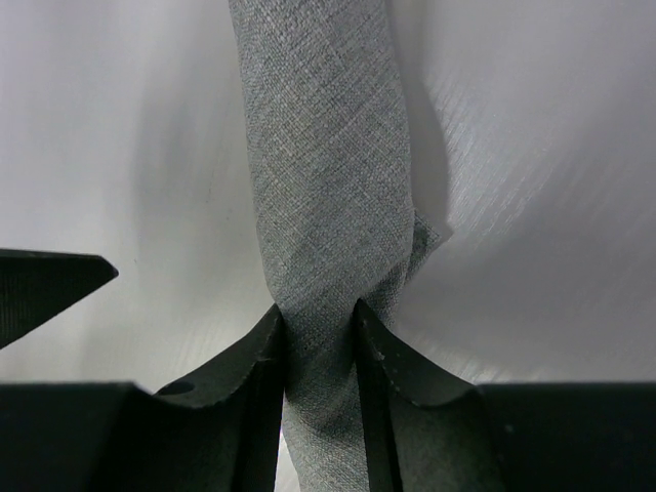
Comparing the point at (393, 207) and the point at (414, 321), the more distant object is the point at (414, 321).
The scene depth at the point at (215, 208) is 0.18m.
Measured from the camera, the point at (640, 70) is 0.10m away.
The point at (154, 299) appears at a camera distance of 0.23m.
The camera sees the point at (347, 362) at a depth of 0.13m.
The vector from the point at (640, 70) to the point at (393, 207) has a length of 0.07m.
